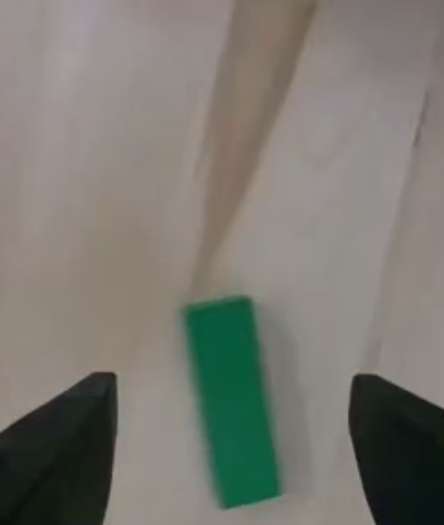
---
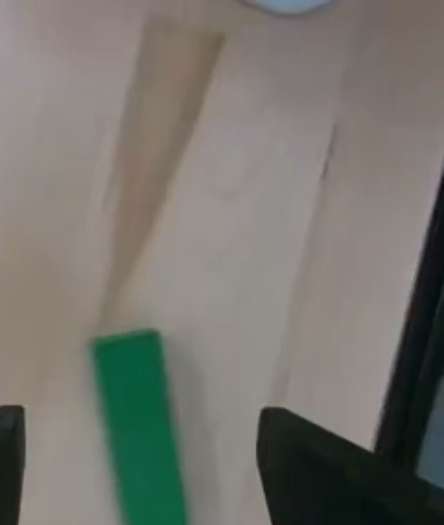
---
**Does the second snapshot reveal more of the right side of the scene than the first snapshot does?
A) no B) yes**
B

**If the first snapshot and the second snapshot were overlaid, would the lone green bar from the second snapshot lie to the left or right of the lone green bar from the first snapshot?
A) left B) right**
A

